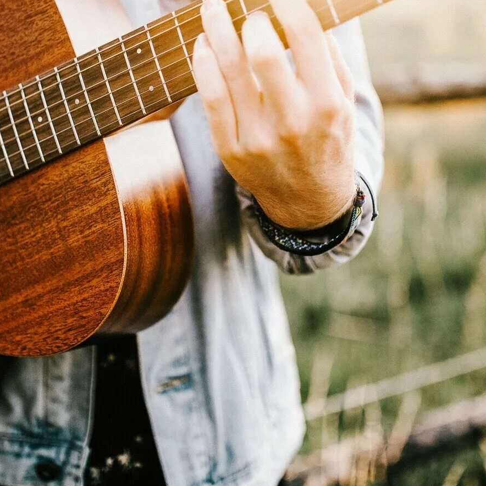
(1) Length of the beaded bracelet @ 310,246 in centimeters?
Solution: 6.8 centimeters
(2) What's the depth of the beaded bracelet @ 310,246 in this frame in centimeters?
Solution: 45.6 centimeters
